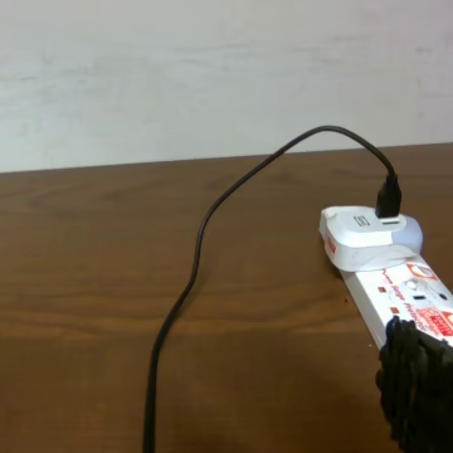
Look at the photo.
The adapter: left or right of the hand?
Right.

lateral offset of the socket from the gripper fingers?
Right by 0.177 metres.

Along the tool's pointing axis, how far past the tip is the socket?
0.178 metres.

